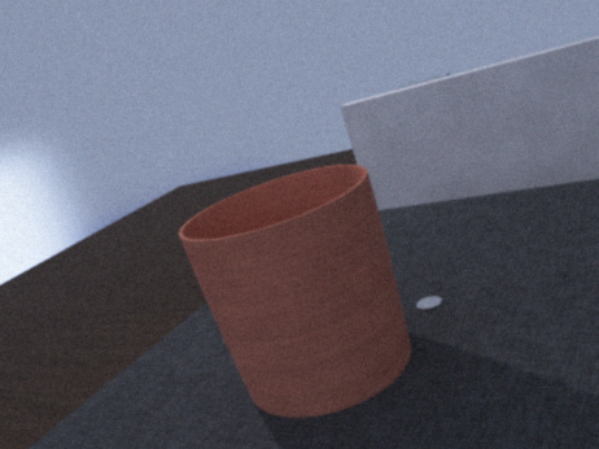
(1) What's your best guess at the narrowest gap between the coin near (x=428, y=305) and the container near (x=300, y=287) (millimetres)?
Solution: 28
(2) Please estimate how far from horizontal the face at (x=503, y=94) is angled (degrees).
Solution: 90
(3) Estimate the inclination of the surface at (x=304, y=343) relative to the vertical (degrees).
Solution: 3
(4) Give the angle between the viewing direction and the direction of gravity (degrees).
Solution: 75
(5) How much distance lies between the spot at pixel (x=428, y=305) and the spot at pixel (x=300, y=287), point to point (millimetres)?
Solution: 151
